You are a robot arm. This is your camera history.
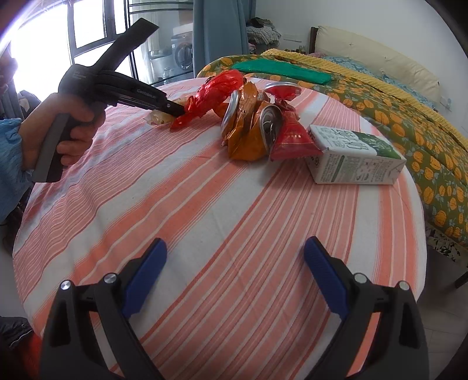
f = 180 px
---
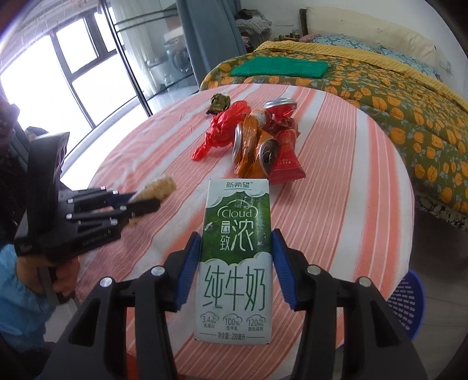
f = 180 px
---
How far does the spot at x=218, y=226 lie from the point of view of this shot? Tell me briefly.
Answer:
117 millimeters from the camera.
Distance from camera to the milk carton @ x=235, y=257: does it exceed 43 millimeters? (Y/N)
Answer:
Y
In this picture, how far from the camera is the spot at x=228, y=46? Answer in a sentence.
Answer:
The depth is 1447 millimeters.
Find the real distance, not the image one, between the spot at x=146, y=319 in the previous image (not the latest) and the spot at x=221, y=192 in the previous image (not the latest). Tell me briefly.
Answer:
Estimated: 113 millimeters.
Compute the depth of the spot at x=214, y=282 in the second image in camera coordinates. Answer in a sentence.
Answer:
The spot at x=214, y=282 in the second image sits about 98 millimeters away.
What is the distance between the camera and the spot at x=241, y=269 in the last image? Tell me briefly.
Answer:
100 millimeters, roughly.
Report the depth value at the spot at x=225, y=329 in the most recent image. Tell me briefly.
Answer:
Close to 82 millimeters.
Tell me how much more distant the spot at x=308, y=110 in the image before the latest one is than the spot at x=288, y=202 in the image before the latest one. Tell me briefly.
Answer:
Just about 148 millimeters.
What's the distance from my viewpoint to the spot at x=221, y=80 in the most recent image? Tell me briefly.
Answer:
Depth: 575 millimeters.
